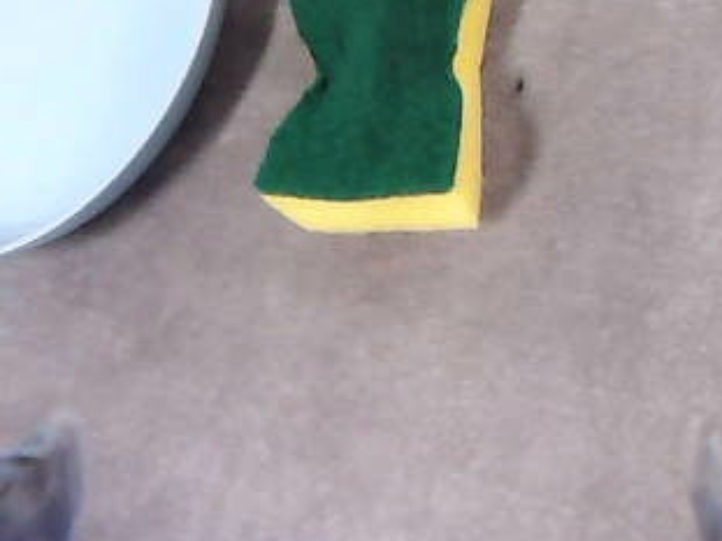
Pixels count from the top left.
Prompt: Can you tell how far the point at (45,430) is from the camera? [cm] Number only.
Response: 38.0

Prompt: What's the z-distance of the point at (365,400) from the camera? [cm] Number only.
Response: 32.4

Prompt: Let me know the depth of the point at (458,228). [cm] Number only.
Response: 31.3

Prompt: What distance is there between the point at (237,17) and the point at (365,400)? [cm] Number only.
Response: 15.3

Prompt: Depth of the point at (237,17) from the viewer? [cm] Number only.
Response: 38.3

